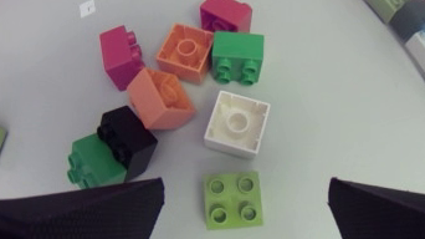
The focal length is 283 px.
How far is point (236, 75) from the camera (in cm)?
18.7
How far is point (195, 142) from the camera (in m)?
0.180
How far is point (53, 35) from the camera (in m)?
0.202
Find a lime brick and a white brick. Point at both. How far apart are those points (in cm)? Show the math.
Lime brick: at (234, 199), depth ≈ 15.0 cm
White brick: at (239, 123), depth ≈ 17.1 cm
Gap in the image plane ≈ 4.1 cm
Depth gap = 17.1 - 15.0 = 2.1 cm
Total distance = √(gap in the image plane² + depth gap²) = √(4.1² + 2.1²) = 4.6 cm
